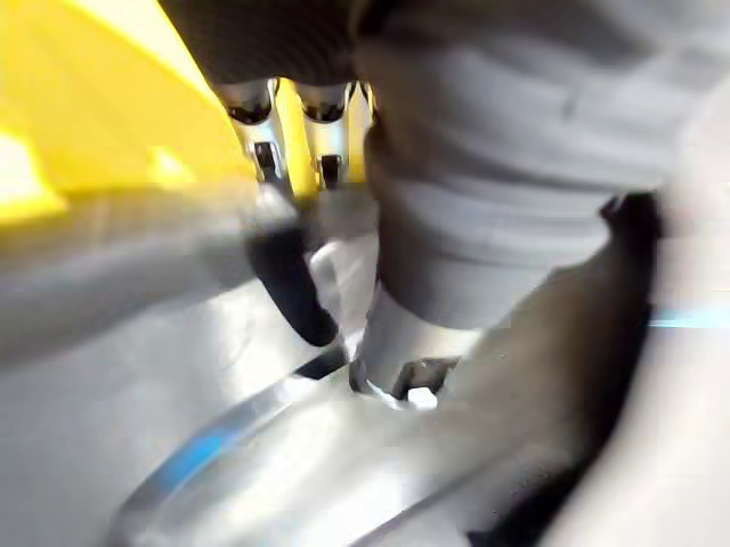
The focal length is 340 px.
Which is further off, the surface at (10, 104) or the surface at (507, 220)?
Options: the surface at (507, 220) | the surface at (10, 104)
the surface at (10, 104)

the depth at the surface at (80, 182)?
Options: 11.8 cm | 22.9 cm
11.8 cm

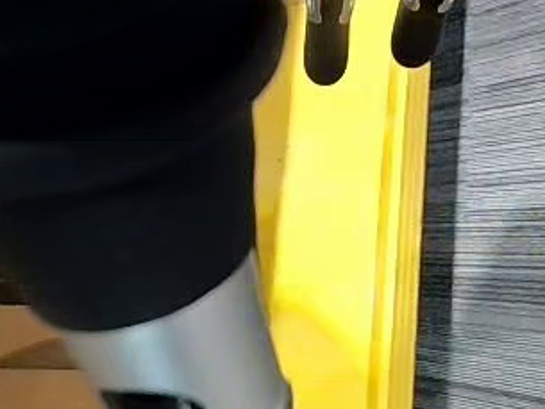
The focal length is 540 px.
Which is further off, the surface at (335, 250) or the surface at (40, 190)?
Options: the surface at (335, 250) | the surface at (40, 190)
the surface at (335, 250)

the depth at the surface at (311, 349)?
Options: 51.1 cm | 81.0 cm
51.1 cm

